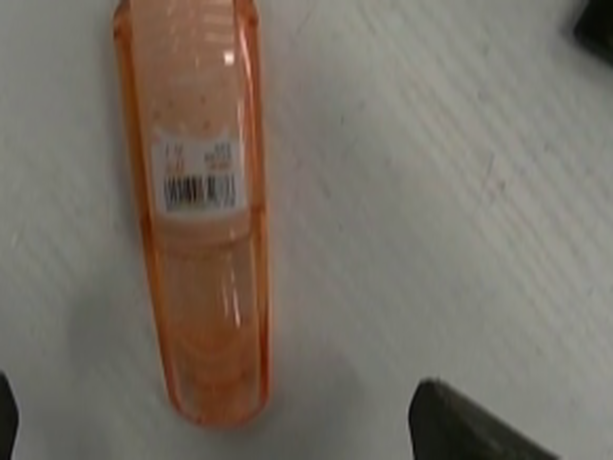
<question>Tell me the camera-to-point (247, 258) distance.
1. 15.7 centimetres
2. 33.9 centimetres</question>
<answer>1</answer>
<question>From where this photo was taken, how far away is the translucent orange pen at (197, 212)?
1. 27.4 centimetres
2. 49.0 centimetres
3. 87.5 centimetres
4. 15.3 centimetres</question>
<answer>4</answer>
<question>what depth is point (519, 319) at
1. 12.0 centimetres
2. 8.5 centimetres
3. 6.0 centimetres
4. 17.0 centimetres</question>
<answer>4</answer>
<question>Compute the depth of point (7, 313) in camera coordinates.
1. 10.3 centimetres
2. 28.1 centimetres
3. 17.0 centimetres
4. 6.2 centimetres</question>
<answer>3</answer>
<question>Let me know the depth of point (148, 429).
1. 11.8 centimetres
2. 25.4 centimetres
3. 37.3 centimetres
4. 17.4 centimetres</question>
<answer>4</answer>
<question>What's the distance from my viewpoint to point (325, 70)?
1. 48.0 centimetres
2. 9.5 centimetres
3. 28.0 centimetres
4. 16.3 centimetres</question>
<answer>4</answer>
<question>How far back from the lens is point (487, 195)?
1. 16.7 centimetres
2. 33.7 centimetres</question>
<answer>1</answer>
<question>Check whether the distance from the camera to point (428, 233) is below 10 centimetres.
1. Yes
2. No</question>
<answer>2</answer>
